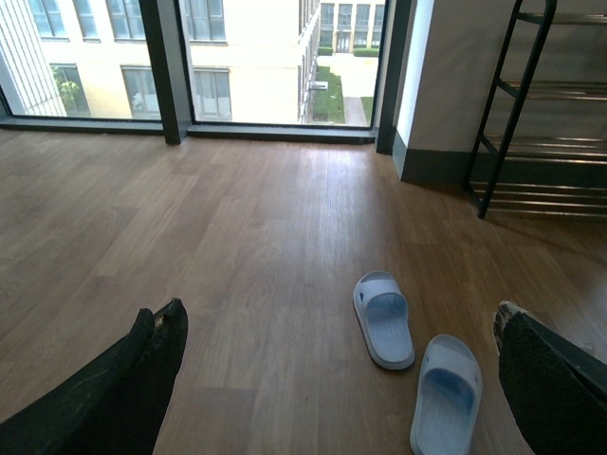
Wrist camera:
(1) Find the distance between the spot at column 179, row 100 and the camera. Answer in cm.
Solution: I'd estimate 155 cm.
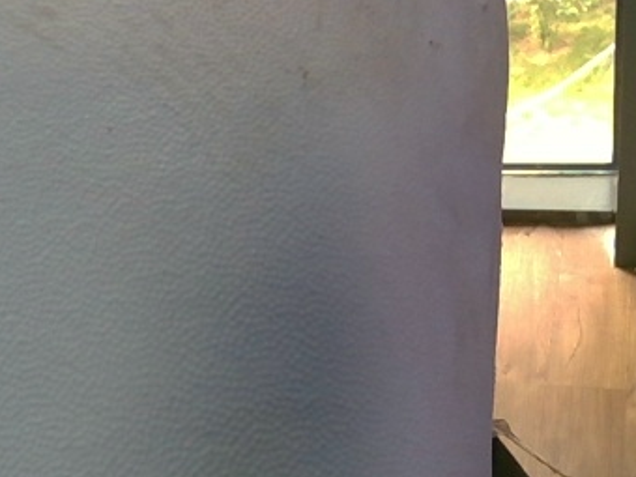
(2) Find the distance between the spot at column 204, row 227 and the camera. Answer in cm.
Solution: I'd estimate 7 cm.
